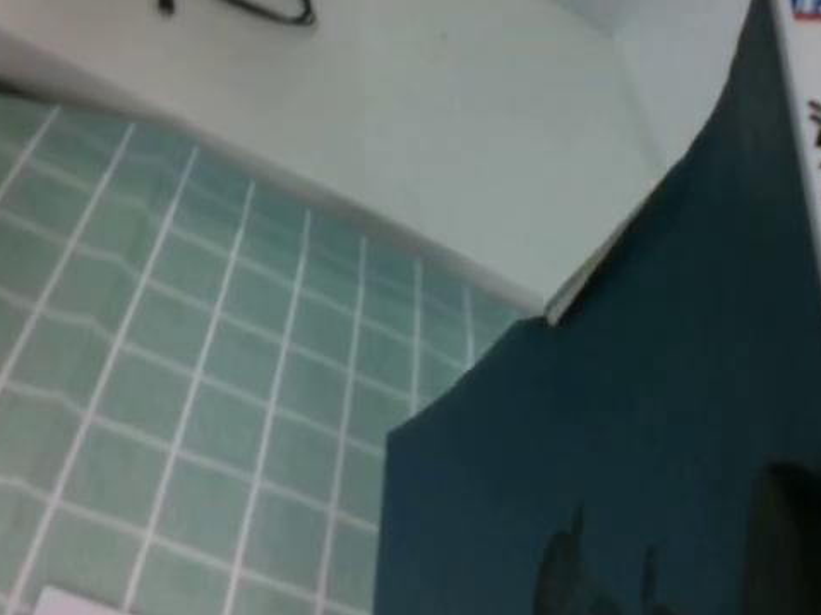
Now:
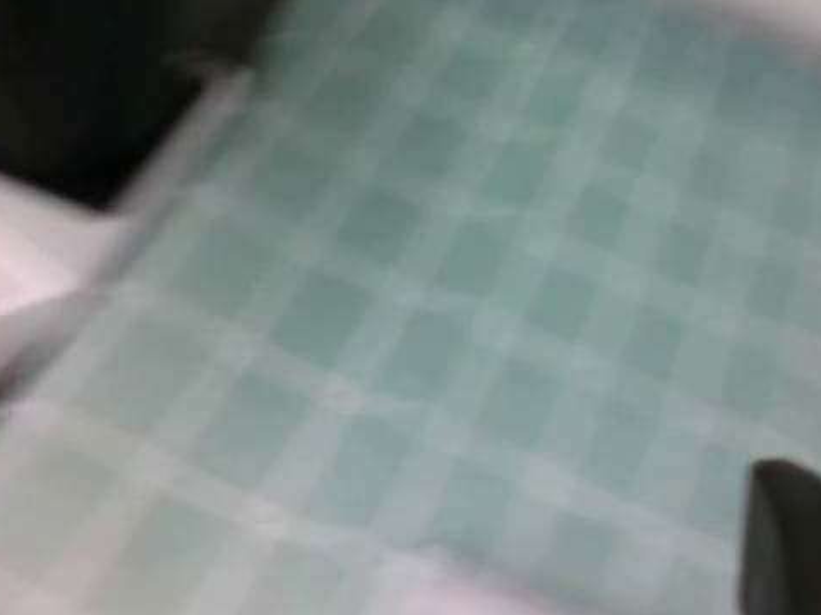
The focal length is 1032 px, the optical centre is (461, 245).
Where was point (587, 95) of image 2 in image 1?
[243, 213]
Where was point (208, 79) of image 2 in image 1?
out of view
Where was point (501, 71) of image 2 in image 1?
[169, 187]
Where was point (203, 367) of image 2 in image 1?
out of view
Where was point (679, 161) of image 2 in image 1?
[317, 274]
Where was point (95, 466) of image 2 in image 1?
out of view
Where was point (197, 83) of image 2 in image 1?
out of view
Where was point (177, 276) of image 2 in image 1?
out of view
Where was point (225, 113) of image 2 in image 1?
out of view
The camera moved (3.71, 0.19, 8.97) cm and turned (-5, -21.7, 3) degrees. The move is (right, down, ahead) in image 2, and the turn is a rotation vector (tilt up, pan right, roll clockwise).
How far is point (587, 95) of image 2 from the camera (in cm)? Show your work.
Match in image 1: (243, 213)
Lens distortion: small
With the camera's turn undone = (243, 213) rotated by (5, 21.7, -3) degrees = (635, 123)
Disparity in x = 635 - 587 = 48 px
Pixels from centre = 635 - 461 = 174 px
Depth = (focal length × move right - pixels from centre × move ahead) / disparity = (1032 × 3.71 - 174 × 8.97) / 48 = (3828.72 - 1560.78) / 48 = 2267.94 / 48 = 47.2 cm
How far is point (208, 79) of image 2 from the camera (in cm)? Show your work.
Match in image 1: out of view, so can't triangulate
Depth ≈ 41.0 cm
